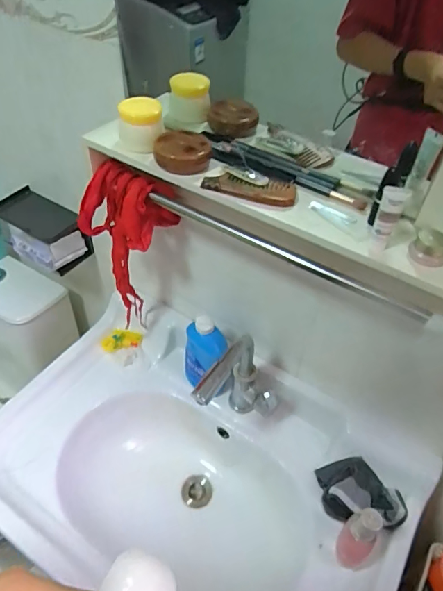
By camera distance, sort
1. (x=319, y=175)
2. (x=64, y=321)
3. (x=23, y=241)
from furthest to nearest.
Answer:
(x=64, y=321)
(x=23, y=241)
(x=319, y=175)

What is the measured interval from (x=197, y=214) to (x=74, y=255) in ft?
1.45

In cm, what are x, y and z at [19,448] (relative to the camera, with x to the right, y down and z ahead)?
(-36.6, 27.7, 79.8)

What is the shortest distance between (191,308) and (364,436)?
0.41m

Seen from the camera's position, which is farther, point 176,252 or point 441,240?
point 176,252

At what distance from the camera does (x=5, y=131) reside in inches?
41.55

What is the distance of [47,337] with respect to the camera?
146.1cm

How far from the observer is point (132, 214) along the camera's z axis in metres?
0.68

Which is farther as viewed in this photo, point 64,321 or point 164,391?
point 64,321

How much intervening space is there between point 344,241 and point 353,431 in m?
0.45

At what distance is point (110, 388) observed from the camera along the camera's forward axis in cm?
90.2

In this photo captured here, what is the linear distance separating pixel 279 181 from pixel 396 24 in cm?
83.5

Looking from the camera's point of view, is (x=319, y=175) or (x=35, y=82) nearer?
(x=319, y=175)

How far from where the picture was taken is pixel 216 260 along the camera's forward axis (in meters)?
0.80

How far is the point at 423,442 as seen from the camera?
740 mm

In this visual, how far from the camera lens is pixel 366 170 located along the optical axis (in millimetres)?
603

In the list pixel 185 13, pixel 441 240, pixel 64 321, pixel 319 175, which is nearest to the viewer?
pixel 441 240

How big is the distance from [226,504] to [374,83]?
113.2 cm

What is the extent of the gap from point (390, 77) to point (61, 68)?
0.81 meters

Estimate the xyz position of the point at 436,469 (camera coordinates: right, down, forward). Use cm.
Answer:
(35.2, 28.4, 73.0)

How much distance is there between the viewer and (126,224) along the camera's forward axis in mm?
694

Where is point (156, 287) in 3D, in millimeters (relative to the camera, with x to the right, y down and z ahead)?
(-137, -16, 932)

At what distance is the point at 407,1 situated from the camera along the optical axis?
3.458ft
